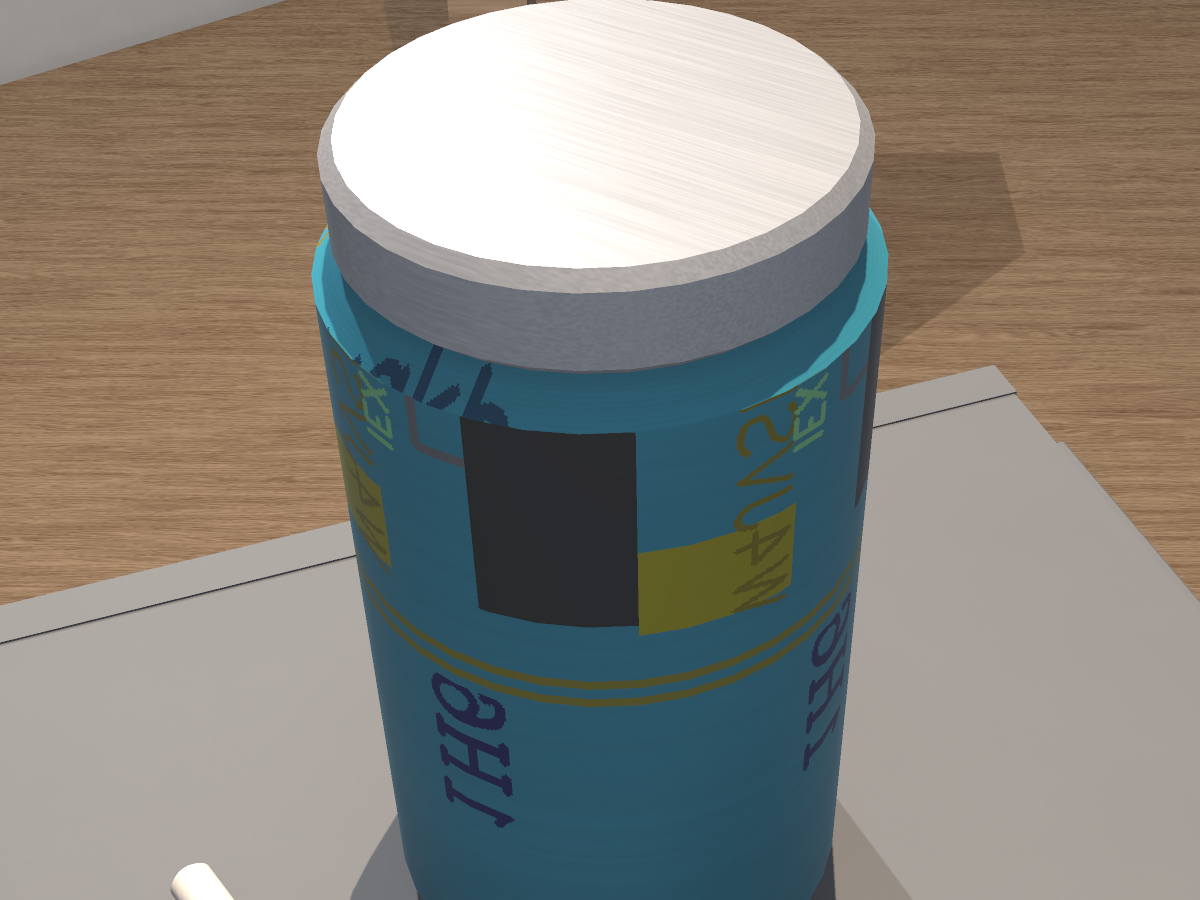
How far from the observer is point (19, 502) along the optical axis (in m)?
2.37

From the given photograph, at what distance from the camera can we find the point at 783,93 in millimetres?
225

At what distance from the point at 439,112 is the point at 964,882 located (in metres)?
0.17

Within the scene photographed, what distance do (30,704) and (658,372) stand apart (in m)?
0.19

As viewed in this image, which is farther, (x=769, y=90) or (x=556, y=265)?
(x=769, y=90)

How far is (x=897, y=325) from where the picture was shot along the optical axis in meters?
2.62

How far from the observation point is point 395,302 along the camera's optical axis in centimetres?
20.8

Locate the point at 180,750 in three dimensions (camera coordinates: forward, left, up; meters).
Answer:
(0.331, 0.079, -0.057)

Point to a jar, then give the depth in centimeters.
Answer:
(605, 442), 20.6 centimeters

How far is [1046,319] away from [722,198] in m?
2.51

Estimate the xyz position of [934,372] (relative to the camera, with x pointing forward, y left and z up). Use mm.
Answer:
(2536, -484, 112)

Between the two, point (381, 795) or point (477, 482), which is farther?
point (381, 795)

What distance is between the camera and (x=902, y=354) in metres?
2.57

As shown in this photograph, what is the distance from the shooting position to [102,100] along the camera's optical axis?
3.21 metres

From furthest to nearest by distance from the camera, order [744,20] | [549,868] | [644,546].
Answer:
[549,868]
[744,20]
[644,546]

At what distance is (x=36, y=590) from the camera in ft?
7.36

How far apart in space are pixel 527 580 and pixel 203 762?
0.13 m

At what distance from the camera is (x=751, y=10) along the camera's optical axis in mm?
3416
